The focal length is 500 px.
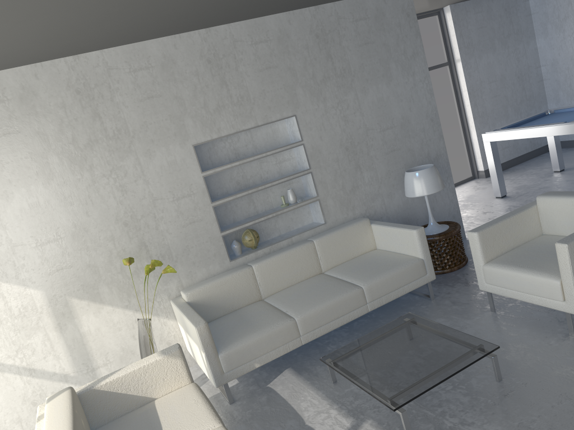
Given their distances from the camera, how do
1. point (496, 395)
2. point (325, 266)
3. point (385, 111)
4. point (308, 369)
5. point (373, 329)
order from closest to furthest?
point (496, 395), point (308, 369), point (373, 329), point (325, 266), point (385, 111)

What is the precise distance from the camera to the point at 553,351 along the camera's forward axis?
2829 mm

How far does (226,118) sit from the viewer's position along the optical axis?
3.97 metres

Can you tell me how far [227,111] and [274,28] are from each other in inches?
31.6

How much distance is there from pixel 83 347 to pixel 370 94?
3177 mm

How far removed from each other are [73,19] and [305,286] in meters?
2.41

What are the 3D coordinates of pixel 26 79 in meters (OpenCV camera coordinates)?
(-1.77, -0.92, 3.38)

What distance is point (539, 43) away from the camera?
24.8 ft

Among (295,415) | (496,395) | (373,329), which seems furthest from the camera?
(373,329)

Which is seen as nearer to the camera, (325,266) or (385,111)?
(325,266)

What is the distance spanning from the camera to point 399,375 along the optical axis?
106 inches

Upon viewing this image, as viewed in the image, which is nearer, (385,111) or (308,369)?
(308,369)

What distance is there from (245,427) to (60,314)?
5.24ft

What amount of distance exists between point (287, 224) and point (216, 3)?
1.99m

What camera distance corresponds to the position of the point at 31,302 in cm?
348

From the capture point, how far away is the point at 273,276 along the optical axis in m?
3.96

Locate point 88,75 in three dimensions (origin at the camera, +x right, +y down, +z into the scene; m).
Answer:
(-1.41, -0.99, 3.54)

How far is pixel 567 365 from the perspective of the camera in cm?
268

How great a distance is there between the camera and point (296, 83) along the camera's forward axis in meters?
4.21

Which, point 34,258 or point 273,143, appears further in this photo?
point 273,143

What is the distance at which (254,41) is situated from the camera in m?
4.03

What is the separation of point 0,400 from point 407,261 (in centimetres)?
307

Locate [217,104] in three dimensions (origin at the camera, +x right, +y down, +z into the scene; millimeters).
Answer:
(-548, -872, 3934)
